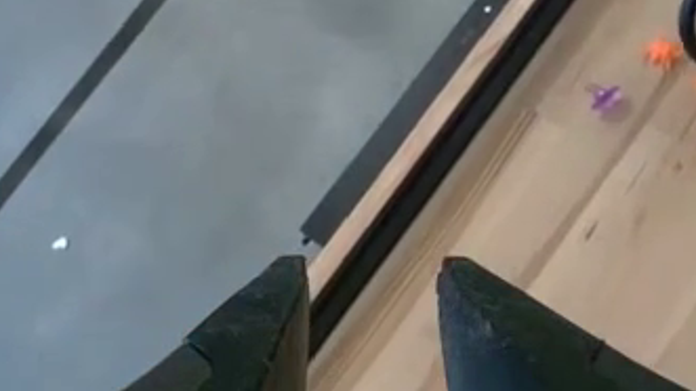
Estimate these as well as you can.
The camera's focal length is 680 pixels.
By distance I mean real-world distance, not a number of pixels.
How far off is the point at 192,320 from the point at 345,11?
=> Approximately 83 cm.
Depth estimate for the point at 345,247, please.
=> Its depth is about 51 cm.
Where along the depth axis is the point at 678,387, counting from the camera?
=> It's 7 cm away.
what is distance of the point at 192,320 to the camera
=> The point at 192,320 sits about 153 cm away.
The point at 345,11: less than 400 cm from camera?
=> yes
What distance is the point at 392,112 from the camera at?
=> The camera is 154 cm from the point at 392,112.
